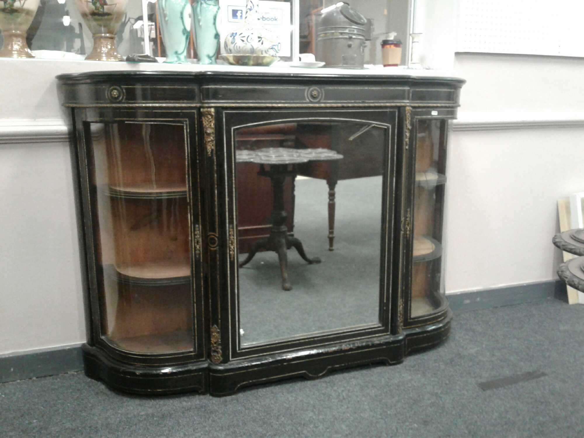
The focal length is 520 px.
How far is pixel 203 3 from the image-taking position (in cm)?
174

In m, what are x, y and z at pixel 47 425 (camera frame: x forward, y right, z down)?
(1.51, -0.71, 0.60)

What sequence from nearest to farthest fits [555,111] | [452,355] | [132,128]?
[132,128]
[452,355]
[555,111]

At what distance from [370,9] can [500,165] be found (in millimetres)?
871

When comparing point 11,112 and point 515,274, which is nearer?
point 11,112

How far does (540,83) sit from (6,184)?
2.13 metres

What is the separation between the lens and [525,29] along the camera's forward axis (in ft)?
7.13

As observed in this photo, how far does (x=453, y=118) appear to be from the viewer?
1871 millimetres

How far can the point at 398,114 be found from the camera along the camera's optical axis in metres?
1.70

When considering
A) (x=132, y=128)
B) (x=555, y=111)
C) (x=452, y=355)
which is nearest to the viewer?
(x=132, y=128)

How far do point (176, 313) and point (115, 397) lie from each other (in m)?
0.33

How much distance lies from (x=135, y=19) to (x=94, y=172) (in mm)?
601

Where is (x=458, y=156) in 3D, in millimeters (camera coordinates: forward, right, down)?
(2174, 699, -260)

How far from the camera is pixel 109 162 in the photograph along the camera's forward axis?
5.24ft

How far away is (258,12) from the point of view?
1.78m

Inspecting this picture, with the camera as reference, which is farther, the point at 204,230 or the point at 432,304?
the point at 432,304

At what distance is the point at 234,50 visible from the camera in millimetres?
1753

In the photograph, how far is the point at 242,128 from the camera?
1531 mm

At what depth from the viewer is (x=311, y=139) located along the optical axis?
163 cm

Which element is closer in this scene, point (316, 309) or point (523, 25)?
point (316, 309)

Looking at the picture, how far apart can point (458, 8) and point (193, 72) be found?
120cm

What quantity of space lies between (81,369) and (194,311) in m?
0.53

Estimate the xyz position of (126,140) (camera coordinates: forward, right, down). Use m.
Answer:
(1.54, -0.49, -0.23)
